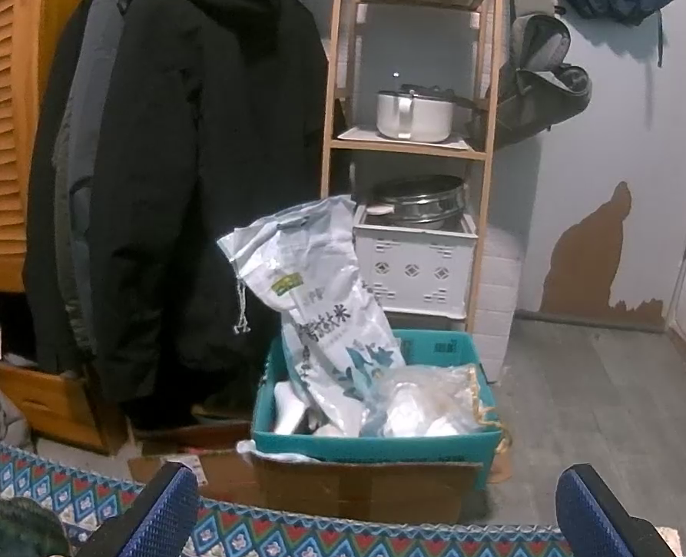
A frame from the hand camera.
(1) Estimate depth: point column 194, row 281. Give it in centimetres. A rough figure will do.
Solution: Approximately 76 centimetres
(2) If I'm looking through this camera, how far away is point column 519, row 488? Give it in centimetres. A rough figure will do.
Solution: Approximately 95 centimetres
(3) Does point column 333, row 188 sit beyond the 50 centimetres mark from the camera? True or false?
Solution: True
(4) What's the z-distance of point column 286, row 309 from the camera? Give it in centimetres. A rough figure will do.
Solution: Approximately 65 centimetres
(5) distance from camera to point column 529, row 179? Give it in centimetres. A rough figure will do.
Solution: Approximately 109 centimetres
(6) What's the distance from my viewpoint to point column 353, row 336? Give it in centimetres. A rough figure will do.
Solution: Approximately 75 centimetres
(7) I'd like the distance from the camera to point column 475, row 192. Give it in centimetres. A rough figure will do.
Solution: Approximately 97 centimetres
